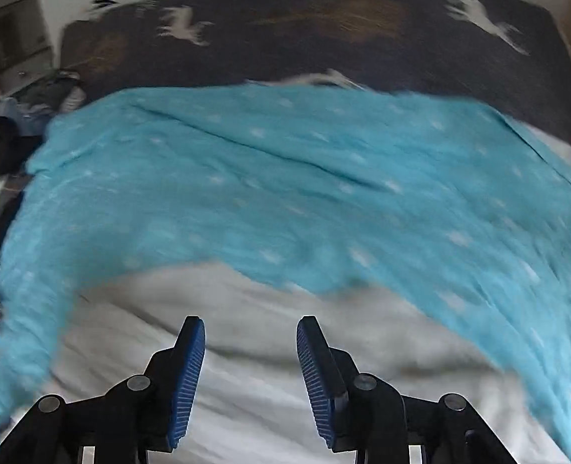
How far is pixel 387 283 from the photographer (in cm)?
29.6

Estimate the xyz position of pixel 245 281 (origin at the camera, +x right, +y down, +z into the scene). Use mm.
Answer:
(-40, 49, 300)

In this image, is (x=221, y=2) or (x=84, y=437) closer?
(x=84, y=437)

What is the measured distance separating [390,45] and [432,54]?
0.365 feet

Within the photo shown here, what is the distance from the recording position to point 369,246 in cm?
33.8

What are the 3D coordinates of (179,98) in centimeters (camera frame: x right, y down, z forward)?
(-26.9, -35.5, 72.3)

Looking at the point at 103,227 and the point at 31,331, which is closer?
the point at 31,331

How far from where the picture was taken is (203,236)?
0.367 m

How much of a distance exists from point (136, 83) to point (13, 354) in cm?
92.9

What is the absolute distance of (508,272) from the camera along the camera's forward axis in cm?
29.8

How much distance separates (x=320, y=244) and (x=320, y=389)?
26.8cm

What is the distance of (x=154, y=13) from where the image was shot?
0.856 m

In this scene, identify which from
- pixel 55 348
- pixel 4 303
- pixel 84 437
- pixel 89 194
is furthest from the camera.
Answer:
pixel 89 194

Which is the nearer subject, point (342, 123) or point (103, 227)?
point (103, 227)

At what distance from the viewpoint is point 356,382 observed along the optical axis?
76mm

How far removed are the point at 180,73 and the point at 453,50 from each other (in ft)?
2.577

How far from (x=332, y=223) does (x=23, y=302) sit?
0.449 m

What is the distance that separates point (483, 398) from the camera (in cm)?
18.3

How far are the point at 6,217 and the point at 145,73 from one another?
0.667 meters

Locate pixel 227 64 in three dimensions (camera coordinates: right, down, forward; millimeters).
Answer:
(-153, -481, 778)

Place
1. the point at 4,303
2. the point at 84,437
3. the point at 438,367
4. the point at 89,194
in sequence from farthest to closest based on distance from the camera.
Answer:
the point at 89,194, the point at 4,303, the point at 438,367, the point at 84,437

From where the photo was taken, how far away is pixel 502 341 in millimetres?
224

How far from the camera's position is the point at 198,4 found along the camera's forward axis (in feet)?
2.717
